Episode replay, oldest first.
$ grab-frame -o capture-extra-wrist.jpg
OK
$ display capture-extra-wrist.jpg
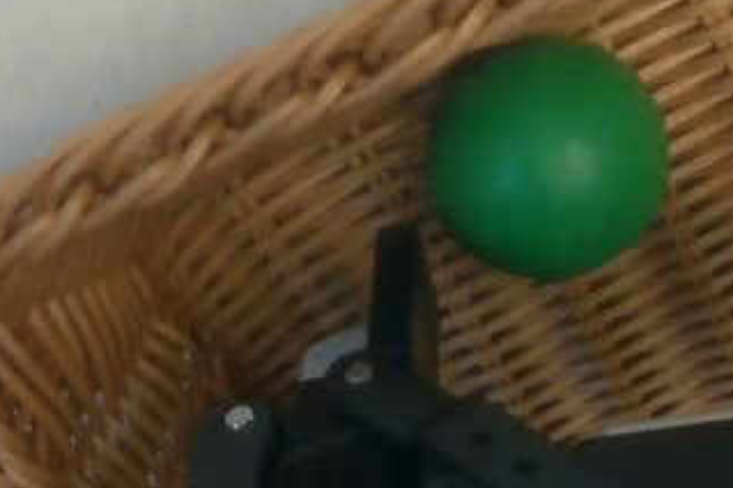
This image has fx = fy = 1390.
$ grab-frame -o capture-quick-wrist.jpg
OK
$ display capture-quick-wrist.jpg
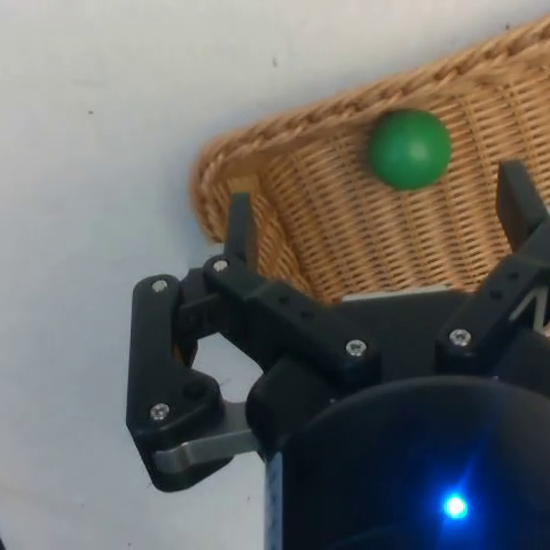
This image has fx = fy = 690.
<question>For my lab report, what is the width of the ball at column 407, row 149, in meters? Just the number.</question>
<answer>0.044</answer>
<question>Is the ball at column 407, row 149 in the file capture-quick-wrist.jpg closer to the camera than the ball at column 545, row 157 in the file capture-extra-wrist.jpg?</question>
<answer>no</answer>
